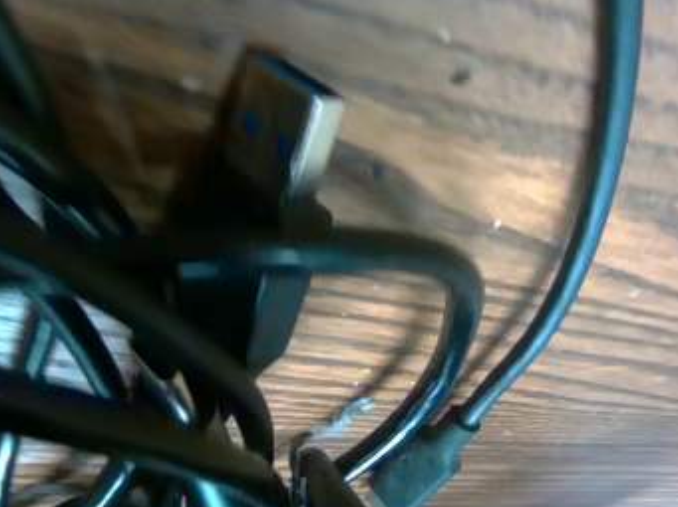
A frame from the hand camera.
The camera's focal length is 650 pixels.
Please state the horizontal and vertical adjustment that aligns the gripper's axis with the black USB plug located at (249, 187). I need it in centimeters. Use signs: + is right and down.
+0, -5
